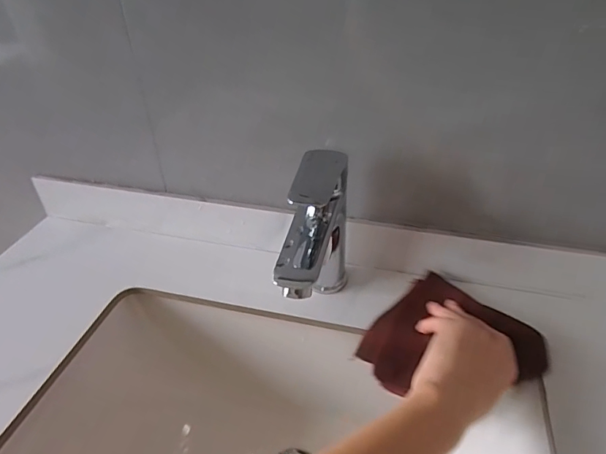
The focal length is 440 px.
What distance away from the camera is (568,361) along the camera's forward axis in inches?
16.19

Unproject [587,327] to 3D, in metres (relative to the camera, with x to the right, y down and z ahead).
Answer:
(0.285, 0.101, 0.435)

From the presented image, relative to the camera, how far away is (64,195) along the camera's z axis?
58.6 cm

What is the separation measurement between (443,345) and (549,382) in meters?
0.122

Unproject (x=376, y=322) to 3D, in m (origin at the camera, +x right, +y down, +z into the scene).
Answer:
(0.077, 0.099, 0.456)

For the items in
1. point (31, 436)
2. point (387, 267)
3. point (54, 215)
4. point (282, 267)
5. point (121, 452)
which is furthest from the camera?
point (54, 215)

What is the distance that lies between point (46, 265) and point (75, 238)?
54 mm

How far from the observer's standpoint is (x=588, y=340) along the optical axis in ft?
1.402

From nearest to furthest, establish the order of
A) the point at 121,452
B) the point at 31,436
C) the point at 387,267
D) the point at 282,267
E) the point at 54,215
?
the point at 282,267
the point at 31,436
the point at 121,452
the point at 387,267
the point at 54,215

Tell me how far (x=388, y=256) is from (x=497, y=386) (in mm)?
197

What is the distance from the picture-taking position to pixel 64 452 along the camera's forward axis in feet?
1.339

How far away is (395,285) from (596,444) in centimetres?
22.7

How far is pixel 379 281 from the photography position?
505mm

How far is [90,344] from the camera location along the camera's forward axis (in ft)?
1.494

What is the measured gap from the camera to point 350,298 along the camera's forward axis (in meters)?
0.485

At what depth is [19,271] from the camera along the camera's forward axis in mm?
501

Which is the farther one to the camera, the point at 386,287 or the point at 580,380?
the point at 386,287

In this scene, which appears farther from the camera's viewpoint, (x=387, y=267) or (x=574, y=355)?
(x=387, y=267)

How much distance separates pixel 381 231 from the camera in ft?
1.682

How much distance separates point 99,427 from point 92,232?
0.245 meters

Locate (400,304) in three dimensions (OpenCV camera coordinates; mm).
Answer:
(105, 82, 468)

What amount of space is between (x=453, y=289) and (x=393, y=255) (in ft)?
0.260

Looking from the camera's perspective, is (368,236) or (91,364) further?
(368,236)
